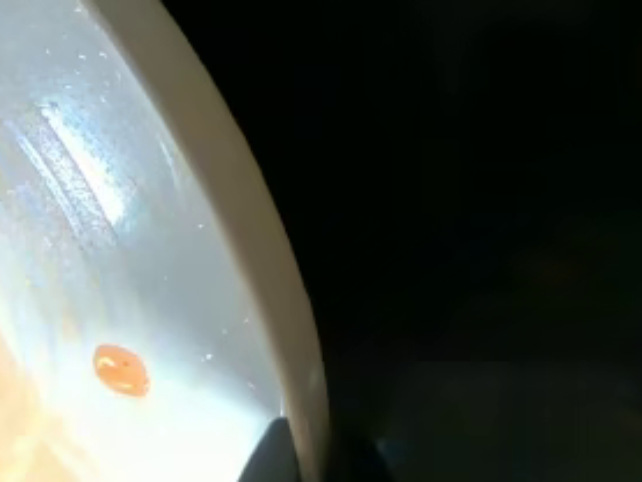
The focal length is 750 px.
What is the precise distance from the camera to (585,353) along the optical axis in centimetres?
9.7

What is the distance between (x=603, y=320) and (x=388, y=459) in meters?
0.042

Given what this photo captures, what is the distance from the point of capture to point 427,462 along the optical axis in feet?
0.379

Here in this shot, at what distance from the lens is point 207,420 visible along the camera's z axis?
119 mm

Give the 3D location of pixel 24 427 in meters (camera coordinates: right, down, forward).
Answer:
(-0.053, 0.033, 0.137)

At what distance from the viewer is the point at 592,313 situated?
95 millimetres

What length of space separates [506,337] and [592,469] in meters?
0.022

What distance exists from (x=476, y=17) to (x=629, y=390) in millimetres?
51

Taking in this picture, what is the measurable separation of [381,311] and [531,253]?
23 mm

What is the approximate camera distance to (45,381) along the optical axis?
0.424ft

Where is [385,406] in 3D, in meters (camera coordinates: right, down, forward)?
(0.010, 0.024, 0.114)

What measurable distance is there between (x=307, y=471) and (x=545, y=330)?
0.117ft

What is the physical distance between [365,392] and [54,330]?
5.1 cm

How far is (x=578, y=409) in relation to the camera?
101 millimetres

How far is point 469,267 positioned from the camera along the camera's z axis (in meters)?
0.099

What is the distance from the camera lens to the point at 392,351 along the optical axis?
0.109 meters

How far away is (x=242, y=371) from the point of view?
0.112 metres

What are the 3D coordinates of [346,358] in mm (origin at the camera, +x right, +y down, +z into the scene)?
(4, 17, 113)
